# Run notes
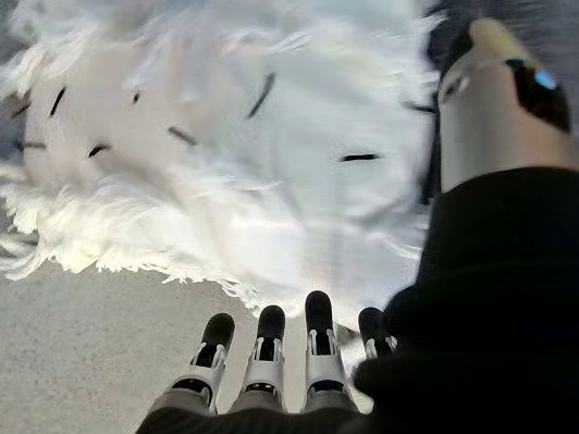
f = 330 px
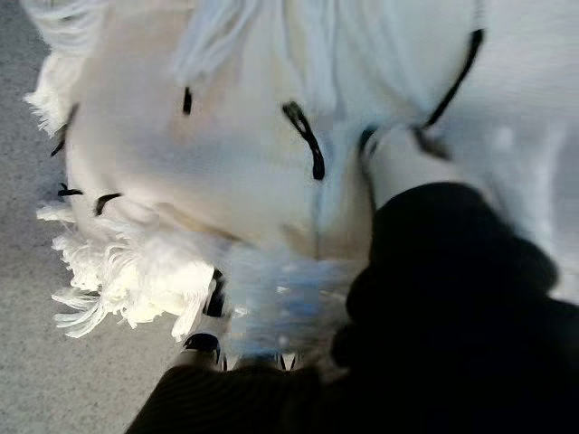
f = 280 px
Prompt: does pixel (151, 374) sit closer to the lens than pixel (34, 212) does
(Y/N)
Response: N

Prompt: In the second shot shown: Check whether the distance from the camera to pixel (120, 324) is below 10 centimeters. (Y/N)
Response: N

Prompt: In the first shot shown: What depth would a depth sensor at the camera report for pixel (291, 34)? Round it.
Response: 19 centimeters

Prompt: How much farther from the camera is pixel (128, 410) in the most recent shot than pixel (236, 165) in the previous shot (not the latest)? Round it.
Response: 9 centimeters

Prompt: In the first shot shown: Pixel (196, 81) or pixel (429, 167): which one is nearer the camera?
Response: Pixel (196, 81)

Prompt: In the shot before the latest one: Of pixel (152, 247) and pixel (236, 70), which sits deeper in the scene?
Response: Pixel (152, 247)

